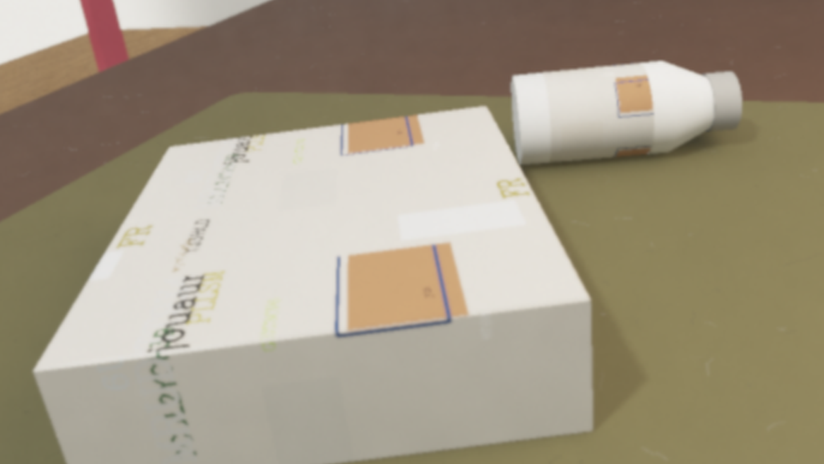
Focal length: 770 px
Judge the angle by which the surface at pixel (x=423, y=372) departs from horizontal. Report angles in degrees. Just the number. 90
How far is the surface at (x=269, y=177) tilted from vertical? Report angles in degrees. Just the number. 90
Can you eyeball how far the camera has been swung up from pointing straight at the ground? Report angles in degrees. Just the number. 63
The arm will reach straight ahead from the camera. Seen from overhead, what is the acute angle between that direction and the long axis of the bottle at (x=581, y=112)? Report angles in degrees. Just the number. 85
